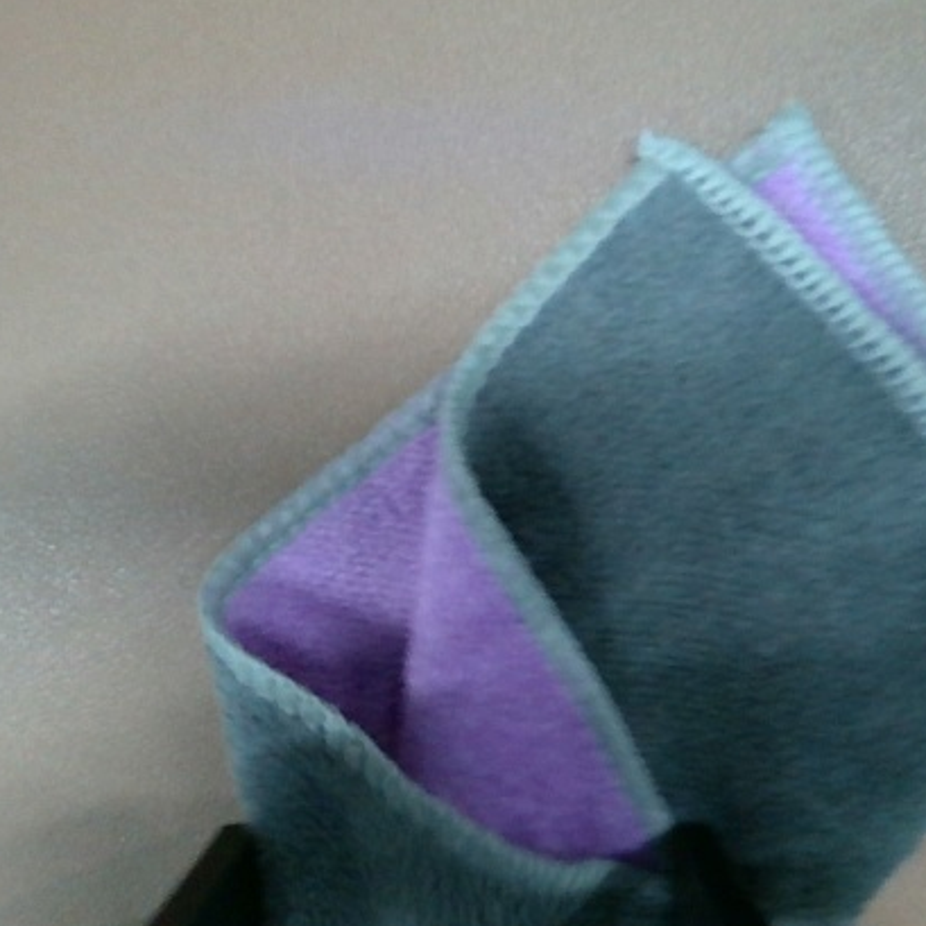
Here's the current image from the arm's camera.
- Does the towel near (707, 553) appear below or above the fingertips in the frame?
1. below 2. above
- 2
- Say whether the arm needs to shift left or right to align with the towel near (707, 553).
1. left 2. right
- 2
